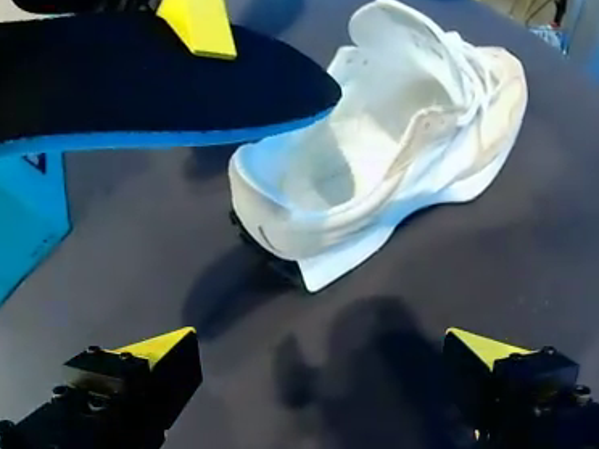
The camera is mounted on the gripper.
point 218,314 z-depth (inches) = 11.1
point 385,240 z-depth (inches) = 10.6
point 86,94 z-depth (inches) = 2.7
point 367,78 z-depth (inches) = 8.9
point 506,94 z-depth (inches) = 8.9
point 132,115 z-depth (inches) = 2.9
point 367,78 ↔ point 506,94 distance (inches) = 4.7
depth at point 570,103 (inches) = 10.6
